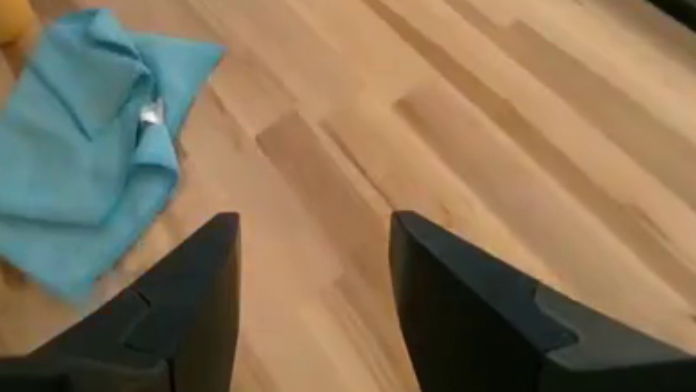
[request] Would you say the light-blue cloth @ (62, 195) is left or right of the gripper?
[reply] Left
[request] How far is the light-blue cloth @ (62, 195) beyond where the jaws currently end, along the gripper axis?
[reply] 0.29 m
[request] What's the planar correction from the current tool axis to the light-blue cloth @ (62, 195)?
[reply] Left 0.16 m and down 0.13 m
